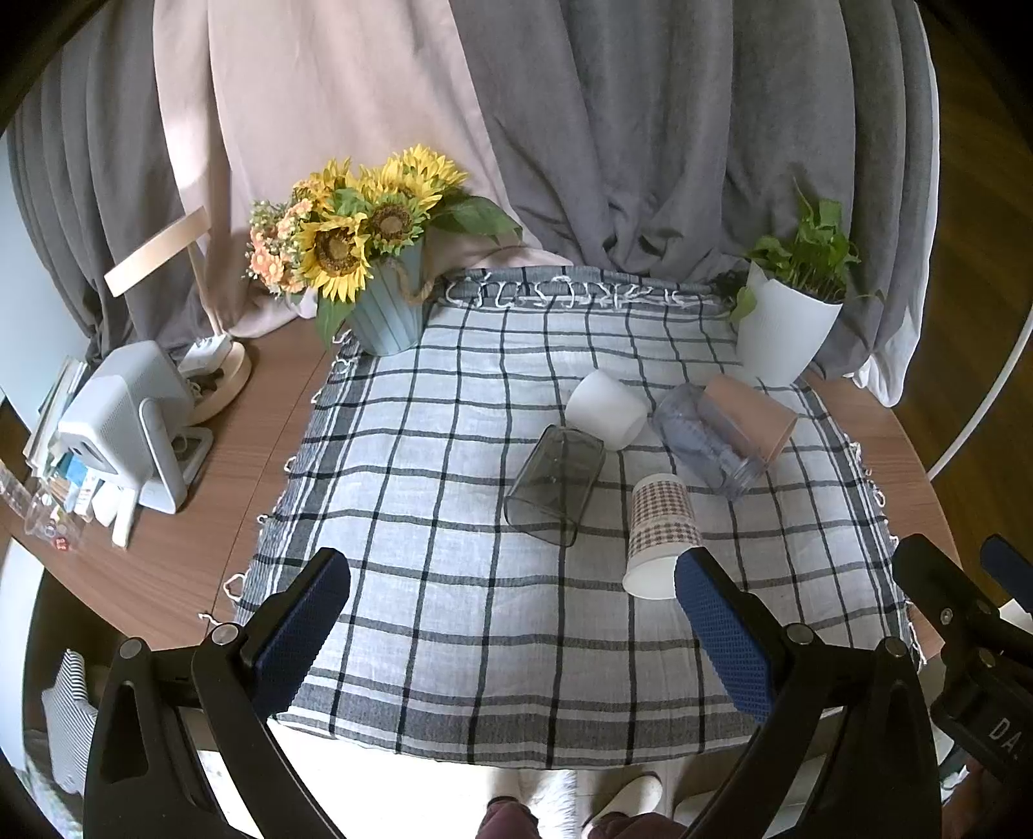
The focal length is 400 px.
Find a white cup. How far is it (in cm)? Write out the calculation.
Location: (609, 408)
Edges: (574, 391), (639, 433)
Size in the image = √((639 - 574)² + (433 - 391)²) = 77 px
Real size ≈ 7.7 cm
Depth = focal length · real size / size in the image = 400 · 7.7 / 77 = 40.0 cm
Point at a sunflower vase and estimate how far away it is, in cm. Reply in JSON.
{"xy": [388, 310], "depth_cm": 47.0}
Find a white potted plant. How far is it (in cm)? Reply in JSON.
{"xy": [785, 330], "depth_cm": 40.0}
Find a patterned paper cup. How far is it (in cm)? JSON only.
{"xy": [662, 536], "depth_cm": 27.6}
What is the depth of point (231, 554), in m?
0.338
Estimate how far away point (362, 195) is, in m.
0.339
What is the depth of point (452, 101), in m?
0.387
